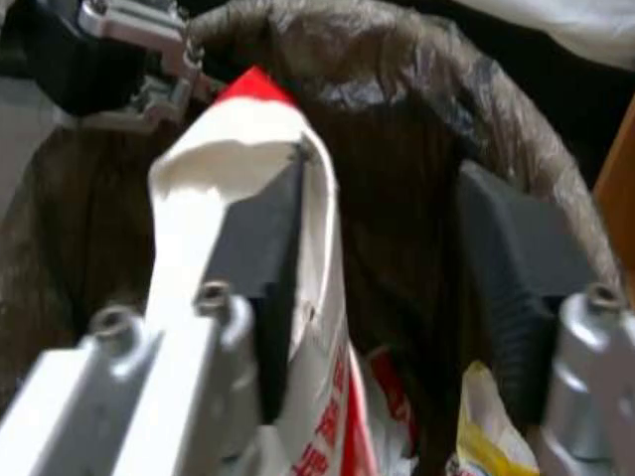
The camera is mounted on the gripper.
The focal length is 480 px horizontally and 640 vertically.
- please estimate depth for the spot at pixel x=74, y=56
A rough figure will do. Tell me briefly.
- 218 mm, roughly.
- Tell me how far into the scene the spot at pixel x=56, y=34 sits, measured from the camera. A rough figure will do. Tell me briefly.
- It's roughly 216 mm from the lens.
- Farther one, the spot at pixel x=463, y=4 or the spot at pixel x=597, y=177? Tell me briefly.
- It's the spot at pixel x=597, y=177.
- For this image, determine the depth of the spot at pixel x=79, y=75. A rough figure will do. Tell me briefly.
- Estimated at 222 mm.
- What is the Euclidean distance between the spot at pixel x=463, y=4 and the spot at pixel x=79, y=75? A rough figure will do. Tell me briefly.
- Looks like 376 mm.
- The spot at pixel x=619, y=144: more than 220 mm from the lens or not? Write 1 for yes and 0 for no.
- 1
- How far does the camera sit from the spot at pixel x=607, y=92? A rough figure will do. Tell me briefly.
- Roughly 547 mm.
